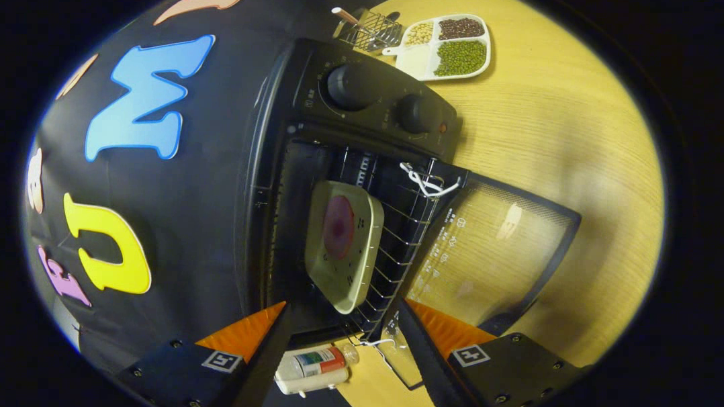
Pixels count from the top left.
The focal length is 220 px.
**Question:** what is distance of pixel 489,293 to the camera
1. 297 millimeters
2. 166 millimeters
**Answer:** 2. 166 millimeters

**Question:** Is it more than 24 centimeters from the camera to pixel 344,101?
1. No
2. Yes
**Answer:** 1. No

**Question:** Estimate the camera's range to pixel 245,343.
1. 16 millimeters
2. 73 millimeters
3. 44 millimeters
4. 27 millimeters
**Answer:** 2. 73 millimeters

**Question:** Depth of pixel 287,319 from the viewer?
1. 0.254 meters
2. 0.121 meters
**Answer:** 2. 0.121 meters

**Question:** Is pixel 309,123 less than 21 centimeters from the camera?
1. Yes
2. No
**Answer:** 1. Yes

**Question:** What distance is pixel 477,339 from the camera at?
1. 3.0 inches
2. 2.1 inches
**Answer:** 1. 3.0 inches

